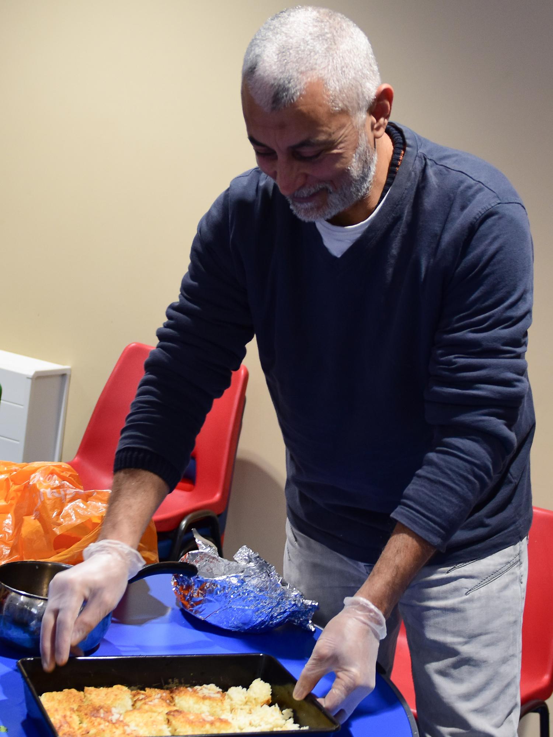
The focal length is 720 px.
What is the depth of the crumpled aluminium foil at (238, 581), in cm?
108.9
